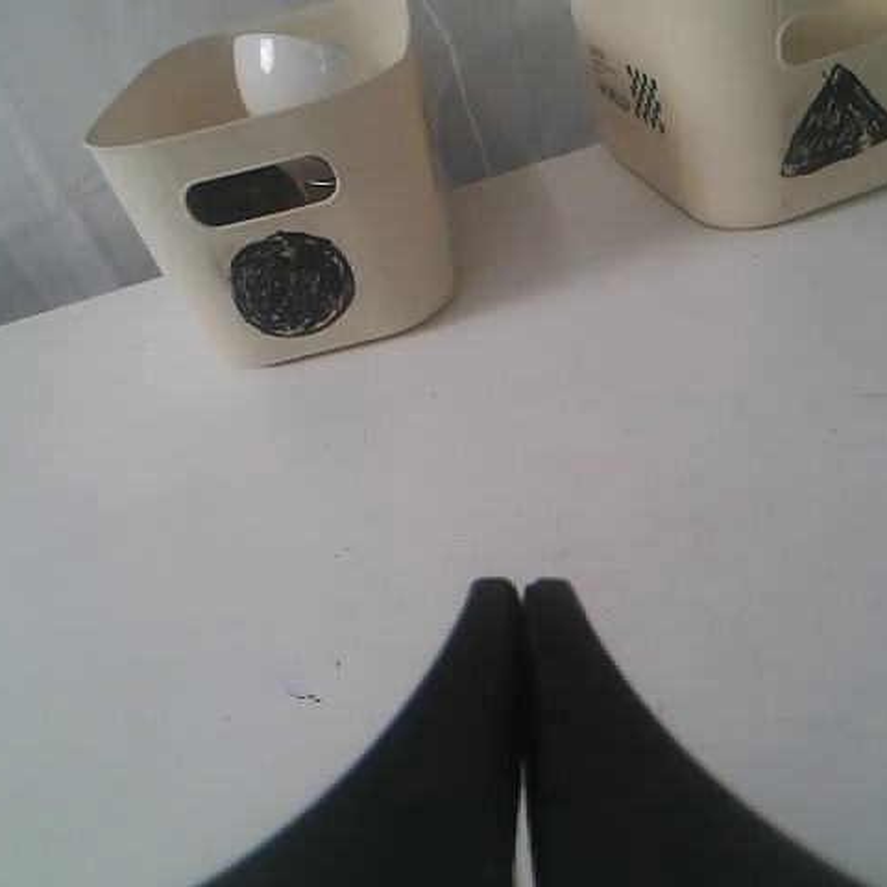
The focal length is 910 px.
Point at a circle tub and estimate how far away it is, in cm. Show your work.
Pixel: (272, 204)
Endpoints: (137, 229), (431, 149)
Span in pixels = sqrt((431 - 137)**2 + (229 - 149)**2) = 305 px
Real span ~ 15.8 cm
Distance = focal length * real span / span in pixels = 910 * 15.8 / 305 = 47.1 cm
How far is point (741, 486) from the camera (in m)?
0.356
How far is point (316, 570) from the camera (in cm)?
37.3
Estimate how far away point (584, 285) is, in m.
0.531
